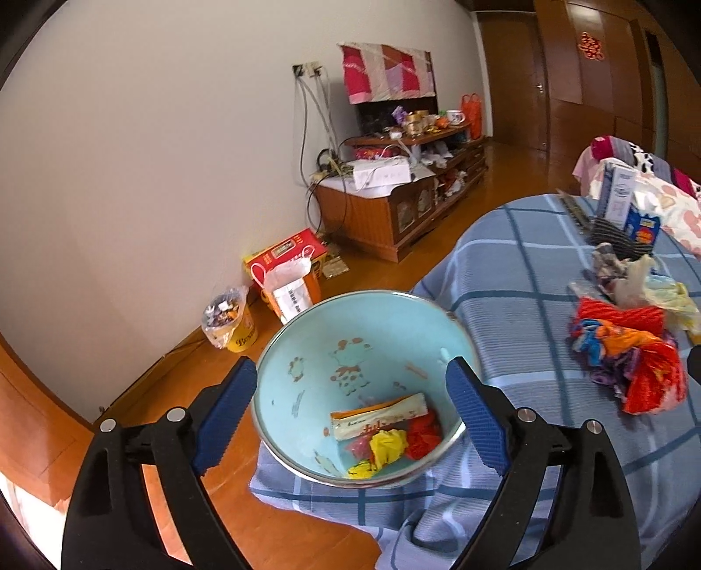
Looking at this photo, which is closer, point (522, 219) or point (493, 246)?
point (493, 246)

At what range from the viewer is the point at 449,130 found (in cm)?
131.3

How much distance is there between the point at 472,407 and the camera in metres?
0.08

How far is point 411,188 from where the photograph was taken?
1.21 m

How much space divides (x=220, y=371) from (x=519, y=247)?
113.4 centimetres

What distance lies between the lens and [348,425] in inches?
14.90

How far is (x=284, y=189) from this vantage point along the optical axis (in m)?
1.27

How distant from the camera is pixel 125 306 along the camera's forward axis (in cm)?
86.0

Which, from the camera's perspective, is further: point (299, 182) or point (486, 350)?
point (299, 182)

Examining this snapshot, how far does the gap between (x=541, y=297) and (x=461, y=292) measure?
96 mm

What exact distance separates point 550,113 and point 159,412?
4.26 m

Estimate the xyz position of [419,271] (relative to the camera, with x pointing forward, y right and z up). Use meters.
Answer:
(1.268, 0.328, 0.081)

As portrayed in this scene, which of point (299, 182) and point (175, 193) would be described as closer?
point (175, 193)

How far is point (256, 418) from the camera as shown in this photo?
220 mm

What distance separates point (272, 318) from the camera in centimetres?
118.2

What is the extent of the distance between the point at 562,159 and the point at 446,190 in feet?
7.40

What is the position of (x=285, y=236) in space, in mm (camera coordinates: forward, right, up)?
(1369, -343, 274)
